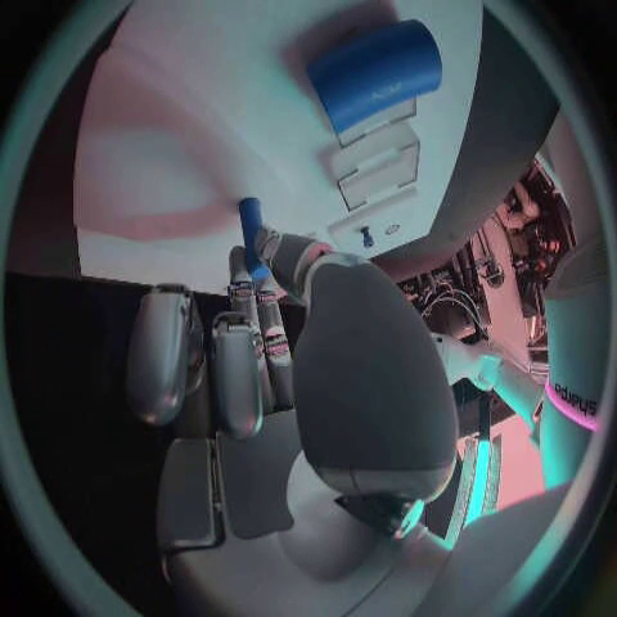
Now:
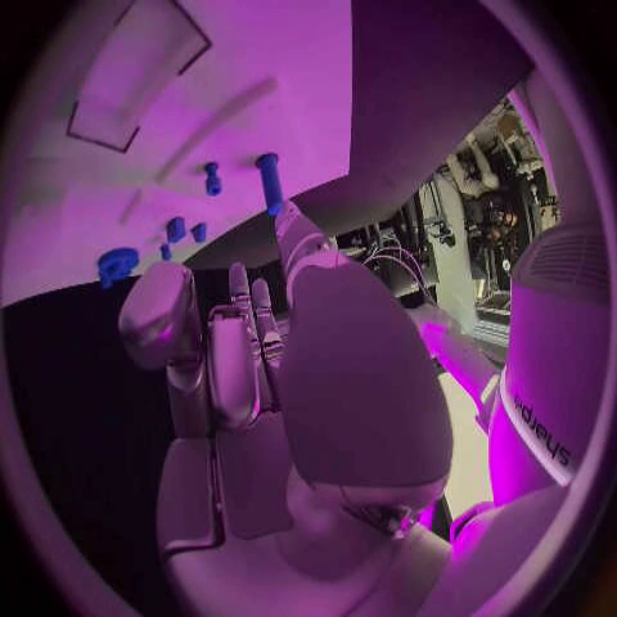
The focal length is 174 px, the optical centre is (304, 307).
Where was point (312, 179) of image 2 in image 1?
[406, 239]
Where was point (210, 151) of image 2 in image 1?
[370, 219]
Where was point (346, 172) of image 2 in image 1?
[424, 234]
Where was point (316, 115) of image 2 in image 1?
[425, 203]
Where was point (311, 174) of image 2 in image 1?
[407, 236]
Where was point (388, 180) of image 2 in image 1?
[451, 235]
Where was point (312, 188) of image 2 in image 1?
[403, 245]
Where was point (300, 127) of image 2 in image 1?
[414, 210]
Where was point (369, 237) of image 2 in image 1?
[421, 283]
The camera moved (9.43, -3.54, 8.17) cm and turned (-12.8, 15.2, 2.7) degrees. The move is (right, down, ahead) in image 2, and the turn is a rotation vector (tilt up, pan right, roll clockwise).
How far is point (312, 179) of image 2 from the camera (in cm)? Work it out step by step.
In image 1: (406, 239)
Lens distortion: too large to triangulate
Depth by eye ≈ 20.3 cm
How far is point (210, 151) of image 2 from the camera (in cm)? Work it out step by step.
In image 1: (370, 219)
Lens distortion: too large to triangulate
Depth by eye ≈ 9.7 cm
